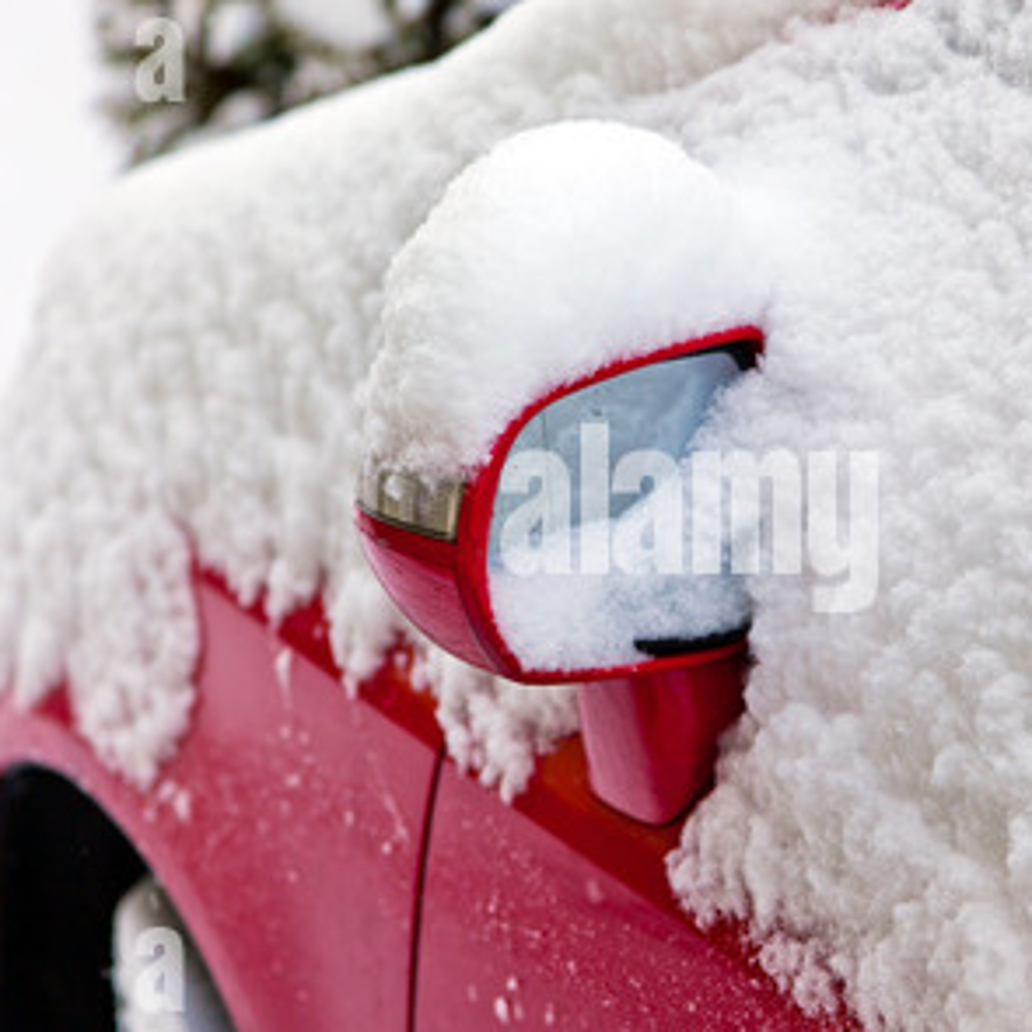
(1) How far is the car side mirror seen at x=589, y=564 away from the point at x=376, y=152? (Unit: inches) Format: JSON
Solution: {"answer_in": 16.1}
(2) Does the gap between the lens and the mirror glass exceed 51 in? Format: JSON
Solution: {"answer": false}
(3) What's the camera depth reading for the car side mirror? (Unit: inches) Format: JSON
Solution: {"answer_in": 39.2}
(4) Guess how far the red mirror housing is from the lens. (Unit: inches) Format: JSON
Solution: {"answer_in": 38.3}
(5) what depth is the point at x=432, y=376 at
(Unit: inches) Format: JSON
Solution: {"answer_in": 38.2}
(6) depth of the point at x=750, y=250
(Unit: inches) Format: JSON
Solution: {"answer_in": 41.2}
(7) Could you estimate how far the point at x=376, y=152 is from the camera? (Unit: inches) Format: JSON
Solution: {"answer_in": 51.8}
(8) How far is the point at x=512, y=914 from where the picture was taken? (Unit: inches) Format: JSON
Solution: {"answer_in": 46.1}
